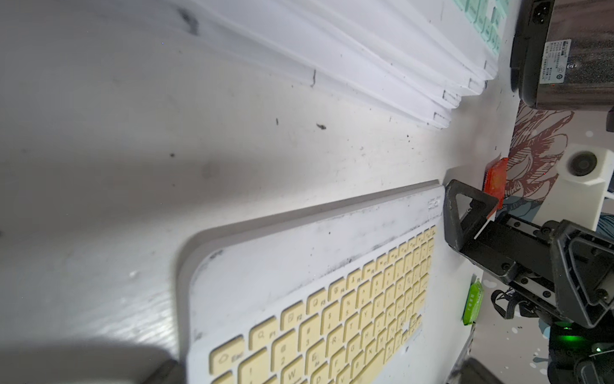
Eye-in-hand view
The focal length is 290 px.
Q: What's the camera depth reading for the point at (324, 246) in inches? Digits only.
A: 5.5
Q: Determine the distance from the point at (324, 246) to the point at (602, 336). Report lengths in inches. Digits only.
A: 13.5
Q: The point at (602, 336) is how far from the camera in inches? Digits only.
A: 10.8
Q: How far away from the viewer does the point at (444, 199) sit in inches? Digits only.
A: 11.2
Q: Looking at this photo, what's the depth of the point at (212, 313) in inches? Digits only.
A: 4.0
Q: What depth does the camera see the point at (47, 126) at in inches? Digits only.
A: 2.5
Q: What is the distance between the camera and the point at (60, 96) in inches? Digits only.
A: 2.5
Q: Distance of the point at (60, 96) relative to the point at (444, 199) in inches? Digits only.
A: 11.6
